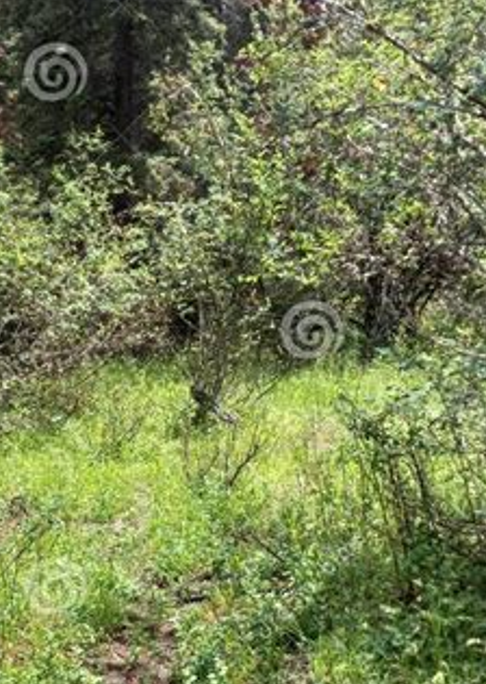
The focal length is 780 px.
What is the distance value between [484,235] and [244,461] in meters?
2.11

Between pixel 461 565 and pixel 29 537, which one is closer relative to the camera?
pixel 461 565

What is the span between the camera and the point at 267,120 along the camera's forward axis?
6393 mm

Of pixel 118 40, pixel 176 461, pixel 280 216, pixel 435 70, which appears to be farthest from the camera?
pixel 118 40

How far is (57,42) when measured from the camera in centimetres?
1137

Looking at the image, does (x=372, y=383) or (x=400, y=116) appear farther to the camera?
(x=372, y=383)

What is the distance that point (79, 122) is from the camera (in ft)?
38.4

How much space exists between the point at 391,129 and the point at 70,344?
4.30m

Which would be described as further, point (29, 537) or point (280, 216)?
point (280, 216)

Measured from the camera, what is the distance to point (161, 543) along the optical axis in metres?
3.93

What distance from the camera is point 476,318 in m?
3.49

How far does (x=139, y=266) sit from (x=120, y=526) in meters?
4.62

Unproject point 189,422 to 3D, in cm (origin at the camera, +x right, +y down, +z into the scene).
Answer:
(-42, 64, 609)

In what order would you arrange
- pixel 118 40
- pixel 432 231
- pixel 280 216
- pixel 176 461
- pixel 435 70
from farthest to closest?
pixel 118 40 > pixel 280 216 > pixel 176 461 > pixel 432 231 > pixel 435 70

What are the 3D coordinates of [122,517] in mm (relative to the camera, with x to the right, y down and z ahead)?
(-695, 1017, 4377)

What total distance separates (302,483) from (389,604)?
1.53 metres

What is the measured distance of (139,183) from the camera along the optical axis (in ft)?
36.1

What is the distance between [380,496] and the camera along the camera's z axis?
363 cm

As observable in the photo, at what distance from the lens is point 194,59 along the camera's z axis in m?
9.62

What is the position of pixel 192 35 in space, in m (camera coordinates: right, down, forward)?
(-0.72, -4.04, 11.40)

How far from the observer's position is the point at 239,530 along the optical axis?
3965 mm

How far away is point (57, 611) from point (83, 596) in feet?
0.52

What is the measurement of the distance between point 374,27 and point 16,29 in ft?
30.3
